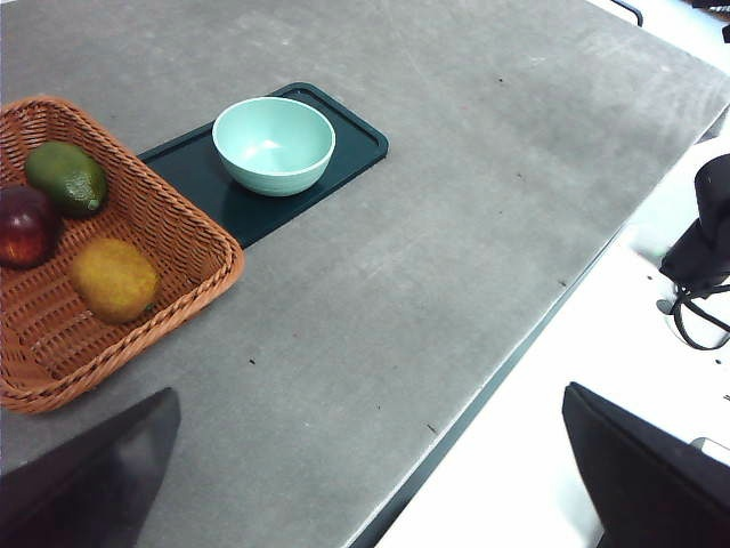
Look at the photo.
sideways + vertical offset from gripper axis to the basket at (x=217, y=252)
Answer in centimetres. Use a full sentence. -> The alignment correction needed for the basket at (x=217, y=252) in the gripper frame is 13.0 centimetres to the left and 6.2 centimetres down.
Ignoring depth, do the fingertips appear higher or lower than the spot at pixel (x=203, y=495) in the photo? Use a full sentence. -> In the photo, the fingertips appear higher than the spot at pixel (x=203, y=495).
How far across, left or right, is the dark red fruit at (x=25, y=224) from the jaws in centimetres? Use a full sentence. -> Seen from the wrist camera, the dark red fruit at (x=25, y=224) is offset from the fingertips by 27.6 centimetres to the left.
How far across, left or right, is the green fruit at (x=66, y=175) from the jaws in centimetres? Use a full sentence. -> Seen from the wrist camera, the green fruit at (x=66, y=175) is offset from the fingertips by 26.4 centimetres to the left.
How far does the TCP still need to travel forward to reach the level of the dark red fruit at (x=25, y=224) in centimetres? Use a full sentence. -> The axial distance from the jaws to the dark red fruit at (x=25, y=224) is 29.5 centimetres.
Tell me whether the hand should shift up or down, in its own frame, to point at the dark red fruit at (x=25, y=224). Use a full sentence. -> In the gripper's own frame, the vertical direction toward the dark red fruit at (x=25, y=224) is down.
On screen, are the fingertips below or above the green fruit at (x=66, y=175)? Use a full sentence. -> The fingertips appear below the green fruit at (x=66, y=175) in the 2D image.
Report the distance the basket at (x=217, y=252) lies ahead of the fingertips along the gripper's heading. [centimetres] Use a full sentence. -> The forward offset of the basket at (x=217, y=252) from the gripper's fingertips along the gripper's pointing direction is 30.0 centimetres.
